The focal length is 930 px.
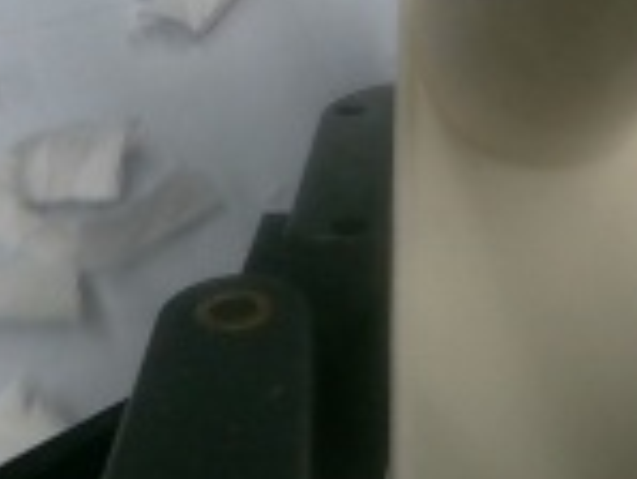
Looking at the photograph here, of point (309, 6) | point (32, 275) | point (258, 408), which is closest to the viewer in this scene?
point (258, 408)

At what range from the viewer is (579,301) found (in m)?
0.078

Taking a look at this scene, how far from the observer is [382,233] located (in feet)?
0.276

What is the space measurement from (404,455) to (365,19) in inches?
5.63

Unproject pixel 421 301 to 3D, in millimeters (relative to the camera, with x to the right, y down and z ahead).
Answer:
(9, 5, 80)

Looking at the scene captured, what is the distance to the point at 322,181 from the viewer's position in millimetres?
91

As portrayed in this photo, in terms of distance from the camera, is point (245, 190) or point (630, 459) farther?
point (245, 190)

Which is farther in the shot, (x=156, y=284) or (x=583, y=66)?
(x=156, y=284)

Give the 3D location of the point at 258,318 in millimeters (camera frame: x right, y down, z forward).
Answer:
(-4, 6, 75)

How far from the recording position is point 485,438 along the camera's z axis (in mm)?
75

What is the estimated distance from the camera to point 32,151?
170 mm

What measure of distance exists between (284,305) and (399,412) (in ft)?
0.042

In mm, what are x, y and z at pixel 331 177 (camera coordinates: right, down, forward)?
(1, -6, 91)

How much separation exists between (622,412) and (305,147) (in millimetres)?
121

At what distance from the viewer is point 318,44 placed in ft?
0.643

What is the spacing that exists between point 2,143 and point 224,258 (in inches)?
1.70

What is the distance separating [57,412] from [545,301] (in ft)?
0.334

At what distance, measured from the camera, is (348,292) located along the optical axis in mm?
82

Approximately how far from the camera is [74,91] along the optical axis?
176mm

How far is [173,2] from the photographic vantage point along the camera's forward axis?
0.618 feet

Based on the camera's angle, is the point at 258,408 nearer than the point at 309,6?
Yes

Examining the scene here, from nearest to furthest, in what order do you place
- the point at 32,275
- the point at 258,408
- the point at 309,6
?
1. the point at 258,408
2. the point at 32,275
3. the point at 309,6
